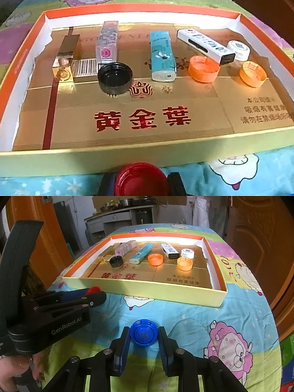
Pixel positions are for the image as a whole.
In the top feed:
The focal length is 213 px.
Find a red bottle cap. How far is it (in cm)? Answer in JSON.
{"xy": [142, 189], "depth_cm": 11.9}
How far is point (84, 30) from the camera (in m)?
0.263
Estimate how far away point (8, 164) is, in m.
0.112
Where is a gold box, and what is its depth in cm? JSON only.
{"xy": [66, 58], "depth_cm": 17.9}
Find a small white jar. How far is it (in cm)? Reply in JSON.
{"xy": [238, 50], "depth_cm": 22.3}
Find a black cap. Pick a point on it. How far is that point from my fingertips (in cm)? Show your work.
Where the fingertips would meet: at (142, 179), depth ~ 13.1 cm
Black cap: at (115, 77), depth ~ 17.7 cm
Forward = object depth - fingertip depth = 17.7 - 13.1 = 4.6 cm
Right of the fingertips ~ -2.3 cm
Down from the fingertips ~ -7.5 cm
Distance = sqrt(forward**2 + right**2 + down**2) = sqrt(4.6**2 + (-2.3)**2 + (-7.5)**2) = 9.1 cm
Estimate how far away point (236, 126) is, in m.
0.169
